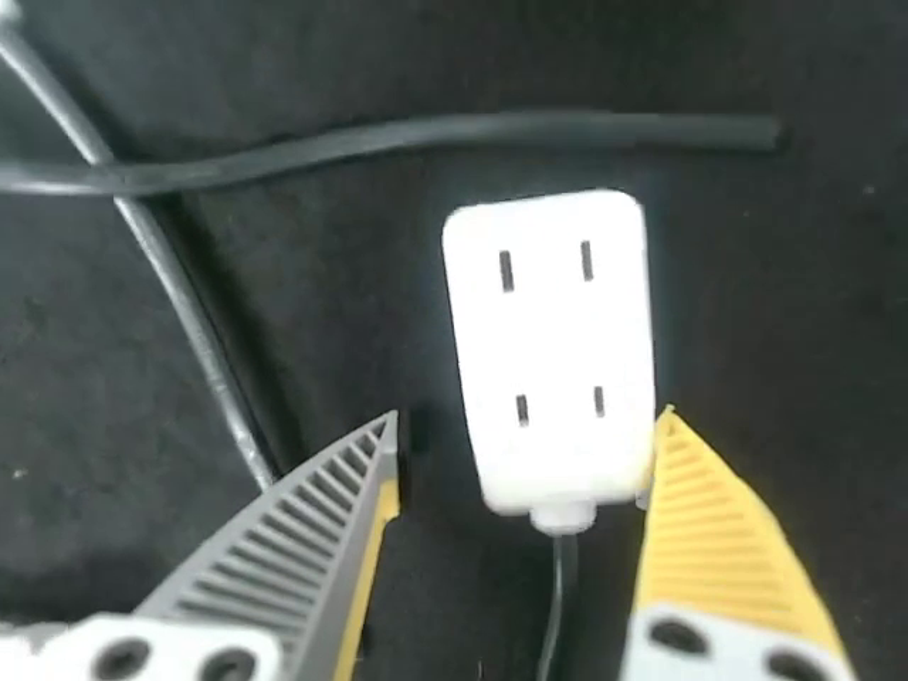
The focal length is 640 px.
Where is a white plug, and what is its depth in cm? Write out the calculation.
Location: (546, 273)
Opposite edges: (539, 199), (582, 529)
Size in the image = sqrt((582 - 539)^2 + (529 - 199)^2) = 333 px
Real size: about 5.6 cm
Depth = focal length * real size / size in the image = 640 * 5.6 / 333 = 10.8 cm
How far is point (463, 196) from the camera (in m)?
0.116
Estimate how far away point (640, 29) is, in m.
0.112
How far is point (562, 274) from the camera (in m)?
0.101
